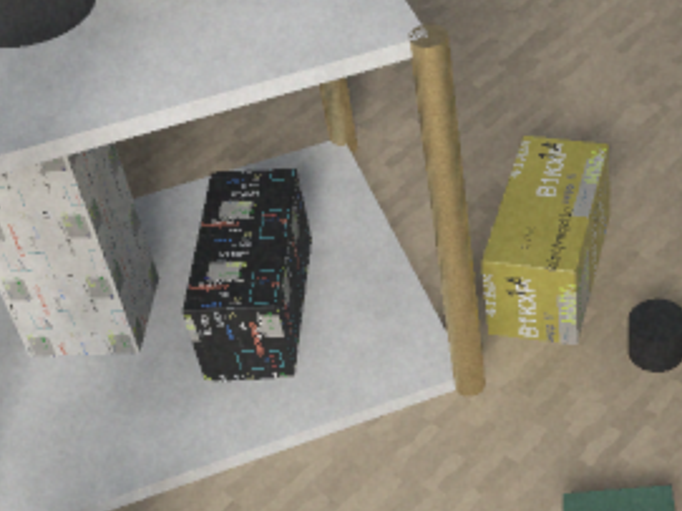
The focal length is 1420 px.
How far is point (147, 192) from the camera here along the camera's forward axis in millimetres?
1140

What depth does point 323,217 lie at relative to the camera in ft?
3.529

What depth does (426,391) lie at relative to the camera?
0.942 metres

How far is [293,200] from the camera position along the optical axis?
0.993 meters

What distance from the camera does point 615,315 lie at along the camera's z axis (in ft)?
3.206

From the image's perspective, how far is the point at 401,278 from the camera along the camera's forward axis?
1018 millimetres
